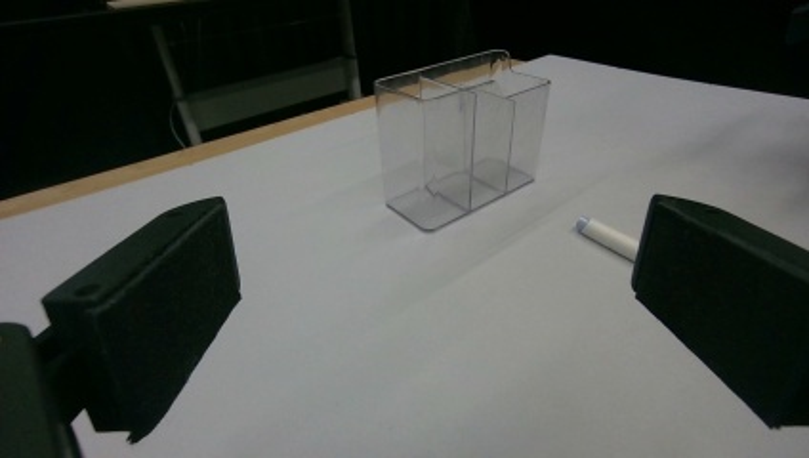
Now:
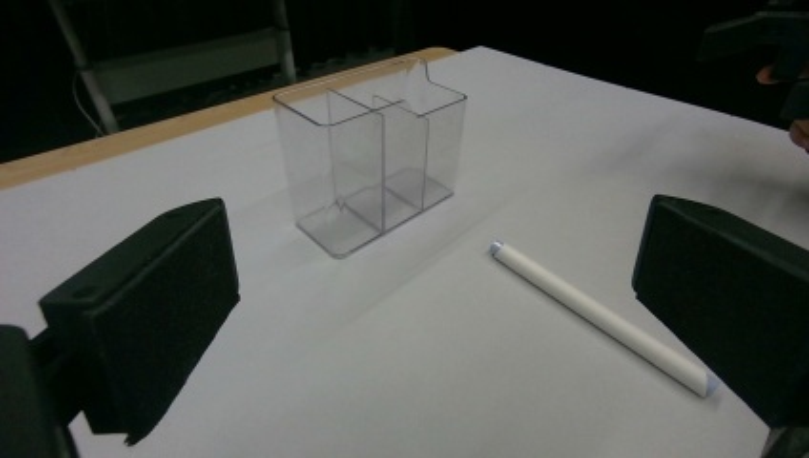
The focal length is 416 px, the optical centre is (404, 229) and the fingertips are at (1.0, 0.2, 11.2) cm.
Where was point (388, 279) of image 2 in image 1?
[476, 252]
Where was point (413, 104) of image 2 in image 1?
[501, 85]
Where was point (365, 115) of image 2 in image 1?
[458, 92]
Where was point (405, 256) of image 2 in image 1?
[491, 233]
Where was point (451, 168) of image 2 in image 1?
[533, 154]
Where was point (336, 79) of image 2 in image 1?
[427, 69]
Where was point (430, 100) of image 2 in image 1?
[515, 84]
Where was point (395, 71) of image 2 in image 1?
[480, 64]
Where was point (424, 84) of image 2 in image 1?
[507, 73]
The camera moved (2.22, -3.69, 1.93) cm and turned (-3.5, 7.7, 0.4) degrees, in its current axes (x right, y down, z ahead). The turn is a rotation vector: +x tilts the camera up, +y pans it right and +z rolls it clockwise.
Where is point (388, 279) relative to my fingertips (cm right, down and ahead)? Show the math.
Same point in image 1: (476, 252)
Lens distortion: small
Corrected for the turn = (476, 252) rotated by (3.5, -7.7, -0.4) degrees = (419, 226)
Shift in y = 226 - 279 = -53 px
Pixels from centre = 226 - 229 = -3 px
Depth = (focal length * move down - pixels from centre * move ahead) / shift = (416 * (-3.69) - (-3) * 1.93) / (-53) = (-1535.04 - (-5.79)) / (-53) = -1529.25 / (-53) = 28.9 cm
Right of the camera = (x - centre x) * depth / focal length = (388 - 404) * 28.9 / 416 = -1.1 cm
Down from the camera = (y - centre y) * depth / focal length = (279 - 229) * 28.9 / 416 = 3.5 cm
From the fingertips = (right, down, depth) - fingertips = (-1.1, 3.5, 28.9) - (1.0, 0.2, 11.2) = (-2.1, 3.3, 17.7) cm
If I closed now, would that point be between the fingertips? no
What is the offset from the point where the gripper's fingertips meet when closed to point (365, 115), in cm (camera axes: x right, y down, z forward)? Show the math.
Same point in image 1: (458, 92)
Lens distortion: small
Corrected for the turn = (458, 92) rotated by (3.5, -7.7, -0.4) degrees = (401, 64)
Shift in y = 64 - 115 = -51 px
Pixels from centre = 64 - 229 = -165 px
Depth = (focal length * move down - pixels from centre * move ahead) / shift = (416 * (-3.69) - (-165) * 1.93) / (-51) = (-1535.04 - (-318.45)) / (-51) = -1216.59 / (-51) = 23.9 cm
Right of the camera = (x - centre x) * depth / focal length = (365 - 404) * 23.9 / 416 = -2.2 cm
Down from the camera = (y - centre y) * depth / focal length = (115 - 229) * 23.9 / 416 = -6.5 cm
From the fingertips = (right, down, depth) - fingertips = (-2.2, -6.5, 23.9) - (1.0, 0.2, 11.2) = (-3.2, -6.7, 12.7) cm
If I closed now, would that point be between the fingertips? no
